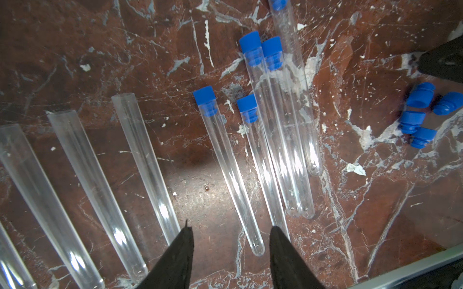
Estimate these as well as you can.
You point straight at the bright-blue stopper at (420, 135) after moving 7.7 in to the right and 0.8 in up.
The axial distance from the jaws to the bright-blue stopper at (420, 135) is 3.5 in.
The fingertips will meet the test tube at (66, 124) after a gripper-frame move of 4.8 in to the left, 1.8 in up and 2.1 in forward.
